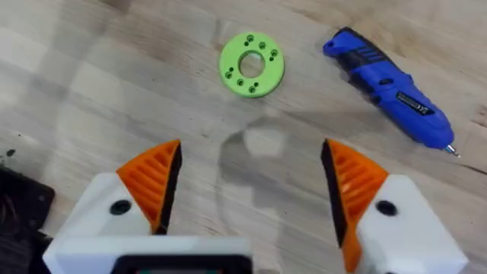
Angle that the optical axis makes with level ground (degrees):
85
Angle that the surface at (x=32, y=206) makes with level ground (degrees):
5
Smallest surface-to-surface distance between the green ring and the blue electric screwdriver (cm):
5.2
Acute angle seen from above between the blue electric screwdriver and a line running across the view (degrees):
46
